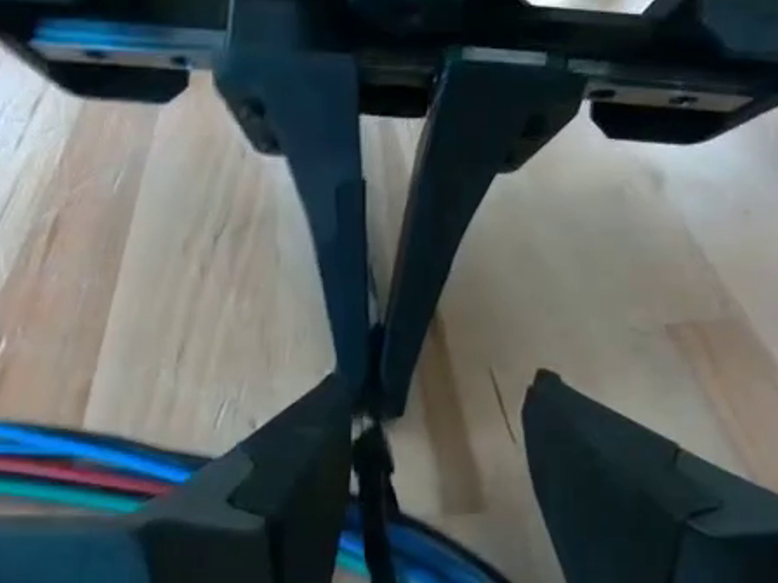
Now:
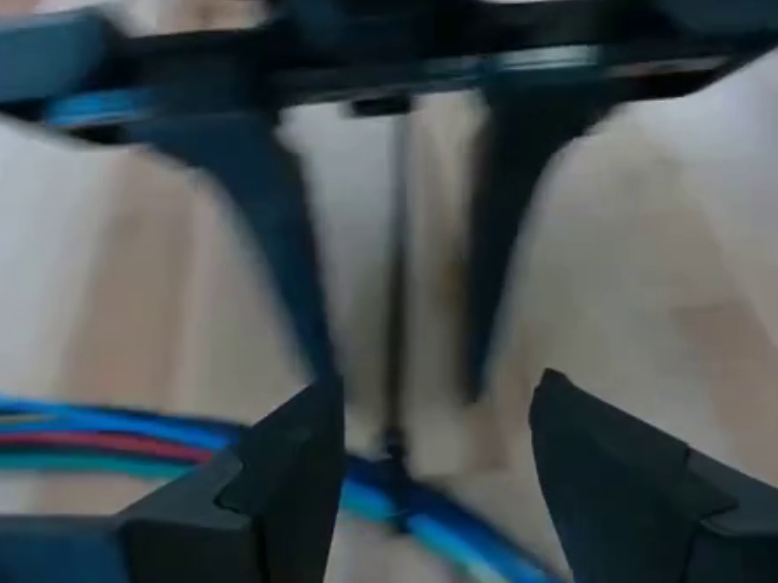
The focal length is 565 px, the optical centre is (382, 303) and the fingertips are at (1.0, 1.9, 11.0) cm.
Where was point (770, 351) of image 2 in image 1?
[771, 367]
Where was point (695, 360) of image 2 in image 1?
[692, 377]
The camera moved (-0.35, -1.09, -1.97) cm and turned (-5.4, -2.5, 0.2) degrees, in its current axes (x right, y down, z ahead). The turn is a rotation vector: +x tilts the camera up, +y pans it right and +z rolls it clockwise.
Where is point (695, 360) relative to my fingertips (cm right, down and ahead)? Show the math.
In image 1: (692, 377)
Lens distortion: small
With the camera's turn undone = (692, 377) rotated by (5.4, 2.5, -0.2) degrees = (722, 323)
Parallax in y = 323 − 360 = -37 px
Pixels from centre = 323 − 303 = 20 px
Depth = (focal length × move down − pixels from centre × move ahead) / parallax = (565 × (-1.09) − 20 × (-1.97)) / (-37) = (-615.85 − (-39.4)) / (-37) = -576.45 / (-37) = 15.6 cm
Right of the camera = (x − centre x) × depth / focal length = (695 − 382) × 15.6 / 565 = 8.6 cm
Down from the camera = (y − centre y) × depth / focal length = (360 − 303) × 15.6 / 565 = 1.6 cm
From the fingertips = (right, down, depth) − fingertips = (8.6, 1.6, 15.6) − (1.0, 1.9, 11.0) = (7.6, -0.3, 4.6) cm
Would the fingertips close on that exact spot? no
